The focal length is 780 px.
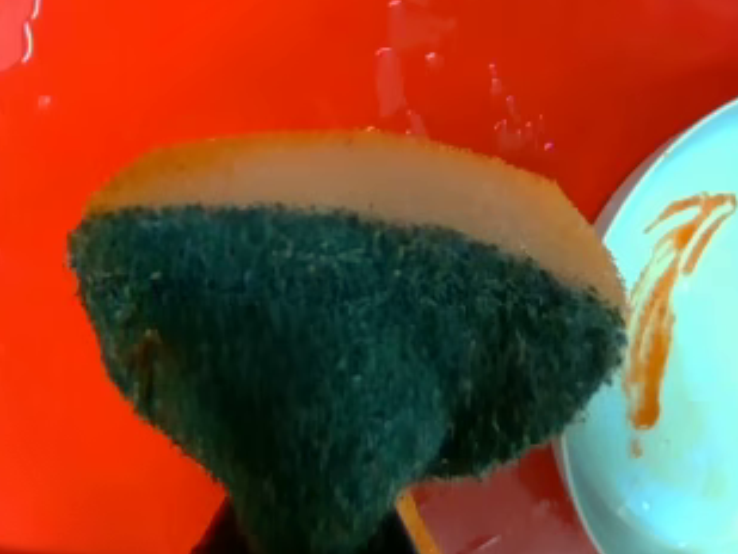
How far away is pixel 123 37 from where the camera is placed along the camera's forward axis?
0.635 feet

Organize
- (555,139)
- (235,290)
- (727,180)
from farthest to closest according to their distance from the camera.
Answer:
1. (727,180)
2. (555,139)
3. (235,290)

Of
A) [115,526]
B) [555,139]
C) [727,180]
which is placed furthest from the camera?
[727,180]

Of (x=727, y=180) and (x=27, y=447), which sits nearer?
(x=27, y=447)

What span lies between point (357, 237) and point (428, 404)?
0.060 feet

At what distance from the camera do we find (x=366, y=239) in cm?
7.4

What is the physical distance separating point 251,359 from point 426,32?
0.17 meters

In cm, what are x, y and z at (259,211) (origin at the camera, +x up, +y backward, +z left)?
(0.6, -7.3, 1.1)

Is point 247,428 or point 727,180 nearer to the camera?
point 247,428

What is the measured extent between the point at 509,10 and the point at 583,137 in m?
0.05

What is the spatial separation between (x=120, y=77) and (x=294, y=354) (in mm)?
147

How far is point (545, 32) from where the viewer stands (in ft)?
0.78

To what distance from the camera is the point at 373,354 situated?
7.5 cm

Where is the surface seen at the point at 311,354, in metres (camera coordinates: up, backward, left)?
(-0.007, -0.073, 0.006)

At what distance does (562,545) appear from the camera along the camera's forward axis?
0.28m

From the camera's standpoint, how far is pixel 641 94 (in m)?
0.25

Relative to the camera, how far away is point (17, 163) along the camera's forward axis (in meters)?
0.19

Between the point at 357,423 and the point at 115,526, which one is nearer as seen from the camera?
the point at 357,423

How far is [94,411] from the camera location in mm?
208

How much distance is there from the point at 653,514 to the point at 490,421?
23.0 cm

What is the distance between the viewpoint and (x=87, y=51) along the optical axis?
0.19 metres

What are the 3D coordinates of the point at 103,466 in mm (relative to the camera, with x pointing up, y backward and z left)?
(-52, -211, 73)

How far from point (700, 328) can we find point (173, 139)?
7.48 inches
